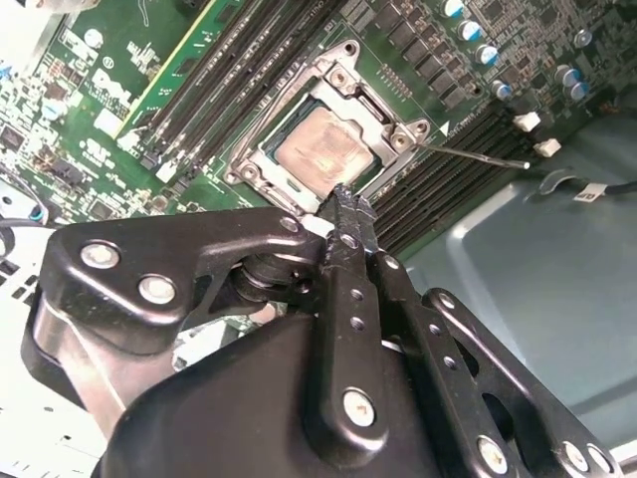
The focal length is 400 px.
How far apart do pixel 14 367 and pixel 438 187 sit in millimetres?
270

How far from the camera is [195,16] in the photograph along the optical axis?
0.184m

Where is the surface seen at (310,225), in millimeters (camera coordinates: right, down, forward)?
(-2, -4, 130)

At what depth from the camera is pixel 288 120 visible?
20.8cm

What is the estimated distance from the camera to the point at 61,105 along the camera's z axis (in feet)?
0.675

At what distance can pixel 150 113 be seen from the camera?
0.624ft

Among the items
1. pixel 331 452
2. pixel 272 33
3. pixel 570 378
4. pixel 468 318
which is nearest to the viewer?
pixel 331 452

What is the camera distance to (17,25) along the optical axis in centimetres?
17.7

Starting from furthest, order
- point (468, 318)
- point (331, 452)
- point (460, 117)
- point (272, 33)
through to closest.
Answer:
point (460, 117) > point (272, 33) > point (468, 318) > point (331, 452)

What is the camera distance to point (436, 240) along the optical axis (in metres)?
0.250

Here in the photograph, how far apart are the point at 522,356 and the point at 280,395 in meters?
0.138

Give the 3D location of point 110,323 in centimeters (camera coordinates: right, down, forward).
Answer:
(-3.4, 1.4, 6.5)

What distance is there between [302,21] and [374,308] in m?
0.151

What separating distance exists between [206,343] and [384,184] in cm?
20.0

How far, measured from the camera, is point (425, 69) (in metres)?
0.191

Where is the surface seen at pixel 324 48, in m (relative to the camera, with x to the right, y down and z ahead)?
(0.004, -0.092, 0.191)

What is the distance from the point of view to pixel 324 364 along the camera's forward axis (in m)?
0.068

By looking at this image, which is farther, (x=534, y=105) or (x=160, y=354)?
(x=534, y=105)

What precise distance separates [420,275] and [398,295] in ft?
0.468

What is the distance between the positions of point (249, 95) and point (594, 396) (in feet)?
0.641

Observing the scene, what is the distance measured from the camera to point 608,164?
188 mm

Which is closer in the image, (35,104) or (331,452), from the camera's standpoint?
(331,452)

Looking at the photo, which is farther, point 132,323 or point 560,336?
point 560,336
